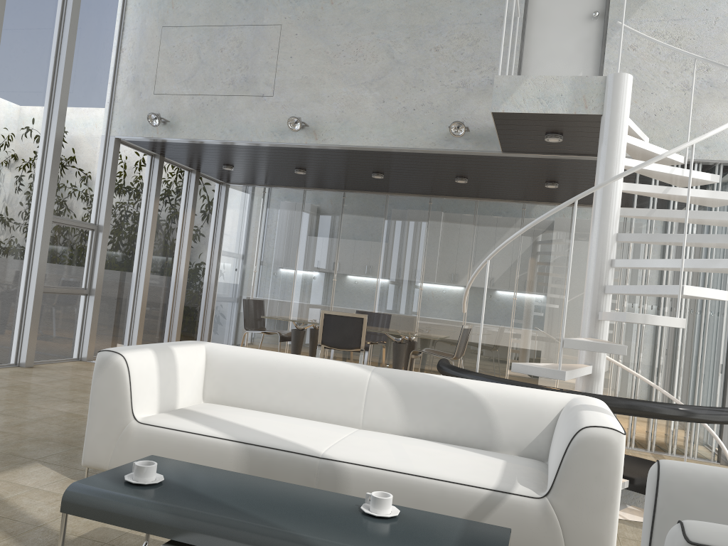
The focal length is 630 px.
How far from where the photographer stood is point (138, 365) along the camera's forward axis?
3.30 metres

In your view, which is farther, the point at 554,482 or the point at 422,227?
the point at 422,227

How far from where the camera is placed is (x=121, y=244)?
8.00 meters

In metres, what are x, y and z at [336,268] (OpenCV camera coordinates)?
(-0.41, -0.07, 9.53)

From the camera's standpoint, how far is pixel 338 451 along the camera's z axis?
2981mm

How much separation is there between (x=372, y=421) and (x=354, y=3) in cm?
496

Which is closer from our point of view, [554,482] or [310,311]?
[554,482]

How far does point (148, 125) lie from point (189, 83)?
0.70 m

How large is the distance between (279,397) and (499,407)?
127cm

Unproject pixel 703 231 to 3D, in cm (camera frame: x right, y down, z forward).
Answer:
(318, -39, 591)

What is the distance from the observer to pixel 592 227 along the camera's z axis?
15.7 ft

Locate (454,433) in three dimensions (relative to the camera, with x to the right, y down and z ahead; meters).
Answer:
(0.49, 0.87, 3.41)

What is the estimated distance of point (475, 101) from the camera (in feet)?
20.8

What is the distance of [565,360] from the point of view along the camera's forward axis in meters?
8.58

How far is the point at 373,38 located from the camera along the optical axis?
6704mm

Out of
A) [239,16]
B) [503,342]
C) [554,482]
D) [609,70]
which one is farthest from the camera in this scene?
[503,342]

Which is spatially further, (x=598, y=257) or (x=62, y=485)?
(x=598, y=257)

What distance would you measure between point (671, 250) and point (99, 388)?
4.97m

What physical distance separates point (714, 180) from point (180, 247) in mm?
6927

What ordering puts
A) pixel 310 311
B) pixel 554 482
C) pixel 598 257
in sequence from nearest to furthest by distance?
pixel 554 482 < pixel 598 257 < pixel 310 311

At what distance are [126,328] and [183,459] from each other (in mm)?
5635

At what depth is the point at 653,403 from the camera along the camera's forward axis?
11.9ft

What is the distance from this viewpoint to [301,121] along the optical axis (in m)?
6.70
